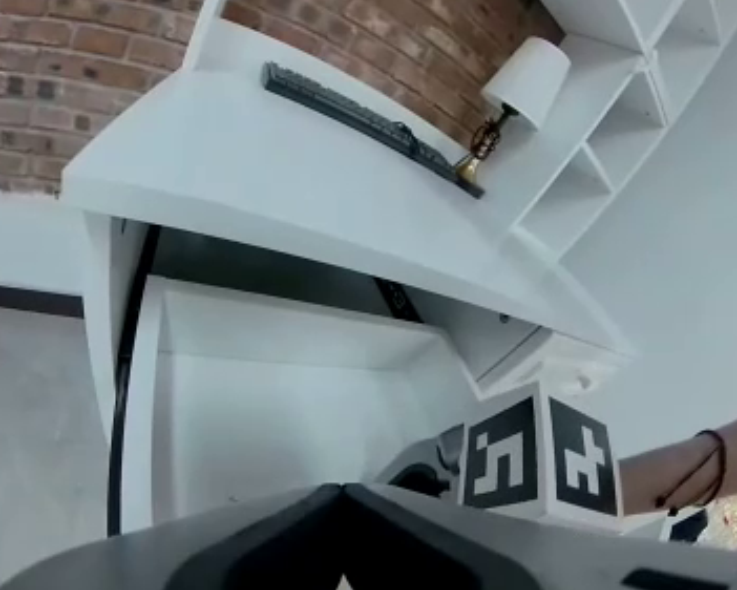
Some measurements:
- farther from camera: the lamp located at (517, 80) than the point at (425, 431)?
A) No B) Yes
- B
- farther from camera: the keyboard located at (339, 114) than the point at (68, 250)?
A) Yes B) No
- B
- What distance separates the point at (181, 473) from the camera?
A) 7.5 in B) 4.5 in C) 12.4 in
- A
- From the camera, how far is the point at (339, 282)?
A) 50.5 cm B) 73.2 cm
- A
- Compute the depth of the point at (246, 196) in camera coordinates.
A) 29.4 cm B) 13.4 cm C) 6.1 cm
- B
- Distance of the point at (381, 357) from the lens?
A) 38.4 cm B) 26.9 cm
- A
